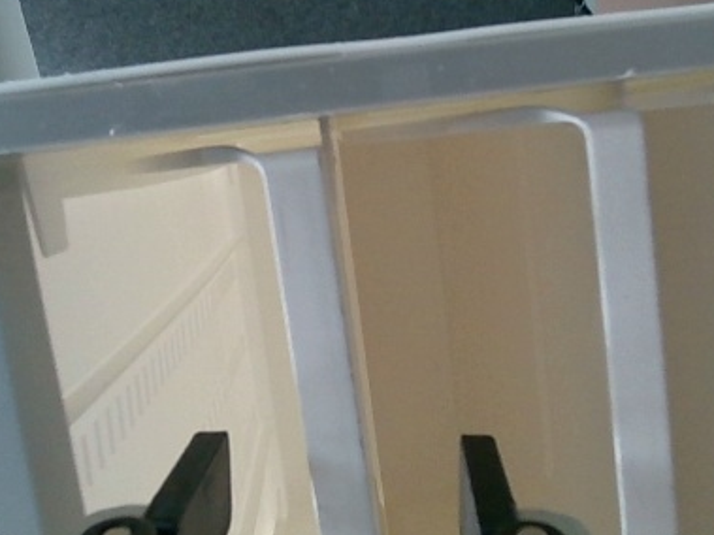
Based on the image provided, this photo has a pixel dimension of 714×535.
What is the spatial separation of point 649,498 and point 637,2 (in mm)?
420

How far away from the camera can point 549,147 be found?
0.567 ft

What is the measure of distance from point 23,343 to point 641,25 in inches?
5.41

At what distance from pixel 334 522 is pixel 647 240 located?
0.089m

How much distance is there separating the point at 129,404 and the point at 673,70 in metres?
0.170

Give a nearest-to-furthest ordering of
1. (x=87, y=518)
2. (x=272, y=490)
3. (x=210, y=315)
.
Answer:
(x=87, y=518) → (x=210, y=315) → (x=272, y=490)

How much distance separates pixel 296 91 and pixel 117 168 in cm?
5.8

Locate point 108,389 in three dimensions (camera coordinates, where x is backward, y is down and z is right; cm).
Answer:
(-20.0, 3.2, -6.6)

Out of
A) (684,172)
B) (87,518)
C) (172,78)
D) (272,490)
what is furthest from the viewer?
(272,490)

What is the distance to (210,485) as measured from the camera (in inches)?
5.90

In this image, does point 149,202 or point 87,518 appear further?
point 149,202

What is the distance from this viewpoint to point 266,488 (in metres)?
0.460

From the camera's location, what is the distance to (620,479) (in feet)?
0.528

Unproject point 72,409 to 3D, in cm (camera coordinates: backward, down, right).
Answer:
(-17.2, 3.2, -6.5)

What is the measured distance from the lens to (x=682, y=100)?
5.89 inches

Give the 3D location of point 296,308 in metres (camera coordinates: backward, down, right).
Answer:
(-0.149, 0.008, -0.012)

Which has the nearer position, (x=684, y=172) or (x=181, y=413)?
(x=684, y=172)

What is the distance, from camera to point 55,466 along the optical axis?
15.8 cm

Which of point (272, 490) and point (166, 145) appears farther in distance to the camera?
point (272, 490)

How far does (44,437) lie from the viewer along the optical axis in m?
0.156

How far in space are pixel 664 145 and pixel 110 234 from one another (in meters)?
0.152

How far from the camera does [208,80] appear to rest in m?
0.132

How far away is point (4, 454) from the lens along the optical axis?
5.86 inches
